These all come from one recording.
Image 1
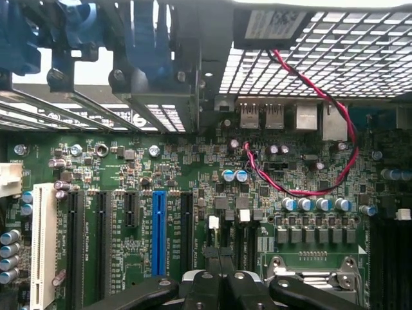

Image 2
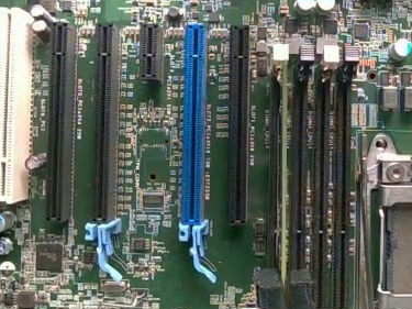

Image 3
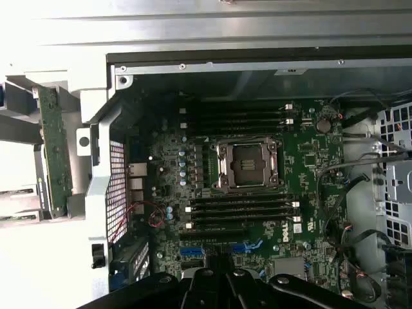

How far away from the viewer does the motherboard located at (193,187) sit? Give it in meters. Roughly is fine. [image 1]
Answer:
Depth: 0.19 m.
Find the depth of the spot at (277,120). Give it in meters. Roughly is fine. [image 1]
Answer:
Looks like 0.18 m.
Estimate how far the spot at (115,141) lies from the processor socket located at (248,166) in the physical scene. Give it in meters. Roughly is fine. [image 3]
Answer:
It comes to 0.18 m.
